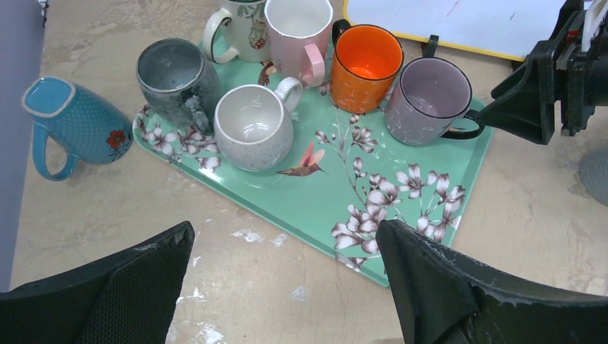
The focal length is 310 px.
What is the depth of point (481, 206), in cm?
41.7
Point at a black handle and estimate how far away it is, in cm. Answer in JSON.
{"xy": [457, 135], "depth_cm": 43.3}
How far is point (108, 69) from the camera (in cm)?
46.3
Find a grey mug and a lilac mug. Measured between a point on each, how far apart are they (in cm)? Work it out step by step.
Grey mug: pixel (178, 79), depth ≈ 37.2 cm
Lilac mug: pixel (429, 102), depth ≈ 43.7 cm
Offset in the image plane ≈ 33.1 cm
Depth offset = 43.7 - 37.2 = 6.5 cm
Distance = √(offset in the image plane² + depth offset²) = √(33.1² + 6.5²) = 33.7 cm
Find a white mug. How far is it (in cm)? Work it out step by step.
Position in the image: (252, 123)
Edges: (245, 169), (262, 86)
Size in pixels = √((262 - 245)² + (169 - 86)²) = 85 px
Physical size ≈ 9.9 cm
Distance from the camera = focal length · physical size / size in pixels = 310 · 9.9 / 85 = 36.1 cm
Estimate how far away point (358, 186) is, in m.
0.414
